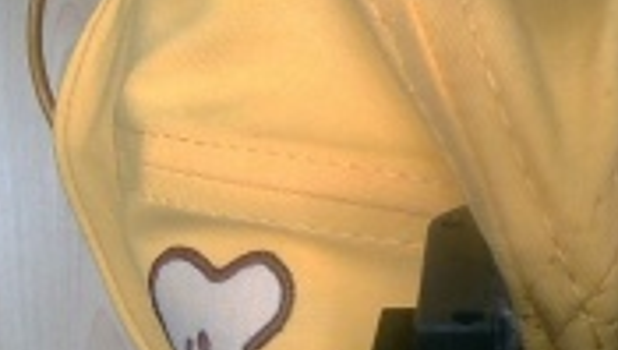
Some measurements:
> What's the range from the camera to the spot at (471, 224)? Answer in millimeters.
Approximately 100 millimeters.
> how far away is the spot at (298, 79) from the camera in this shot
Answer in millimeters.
It's about 112 millimeters away.
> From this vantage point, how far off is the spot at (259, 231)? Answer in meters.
The spot at (259, 231) sits about 0.114 meters away.
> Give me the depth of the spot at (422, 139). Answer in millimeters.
Somewhere near 105 millimeters.
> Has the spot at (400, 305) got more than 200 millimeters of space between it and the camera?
No
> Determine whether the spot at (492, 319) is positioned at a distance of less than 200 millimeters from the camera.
Yes
